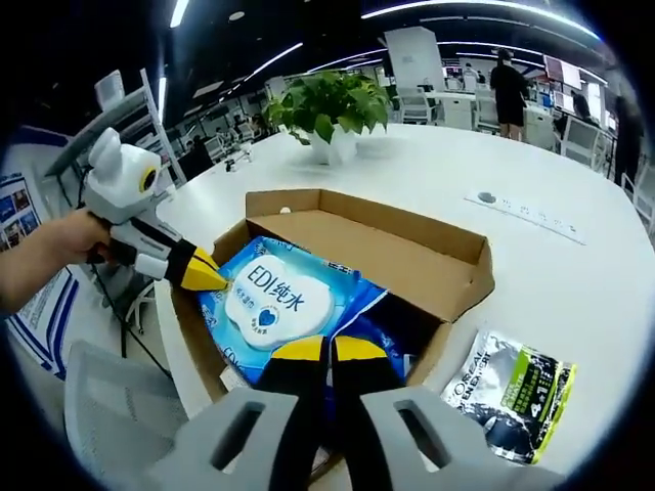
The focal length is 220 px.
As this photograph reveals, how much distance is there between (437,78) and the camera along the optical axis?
3462 millimetres

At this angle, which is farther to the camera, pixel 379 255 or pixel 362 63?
pixel 362 63

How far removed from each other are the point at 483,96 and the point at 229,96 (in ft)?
20.98

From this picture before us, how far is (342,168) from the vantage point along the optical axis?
1.974ft

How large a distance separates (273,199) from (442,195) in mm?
319

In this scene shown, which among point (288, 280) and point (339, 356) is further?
point (288, 280)

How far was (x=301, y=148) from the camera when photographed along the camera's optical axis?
3.027 ft

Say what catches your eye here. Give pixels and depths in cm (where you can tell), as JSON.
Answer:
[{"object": "white round table", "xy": [572, 276]}, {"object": "box", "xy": [409, 217], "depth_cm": 28.6}]

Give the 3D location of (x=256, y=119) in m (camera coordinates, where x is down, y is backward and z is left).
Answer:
(-3.328, -4.941, 1.947)

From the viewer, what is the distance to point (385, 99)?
53.9 cm

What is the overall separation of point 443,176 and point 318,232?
1.164 ft

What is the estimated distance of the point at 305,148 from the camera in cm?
90.3

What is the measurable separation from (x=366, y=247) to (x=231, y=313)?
16.4cm

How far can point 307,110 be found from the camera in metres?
0.50

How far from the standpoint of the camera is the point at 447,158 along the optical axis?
0.51 m

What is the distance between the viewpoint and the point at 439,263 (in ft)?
0.73

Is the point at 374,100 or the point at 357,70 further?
the point at 357,70

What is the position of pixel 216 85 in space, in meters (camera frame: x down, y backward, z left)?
(-4.411, -4.270, 3.148)
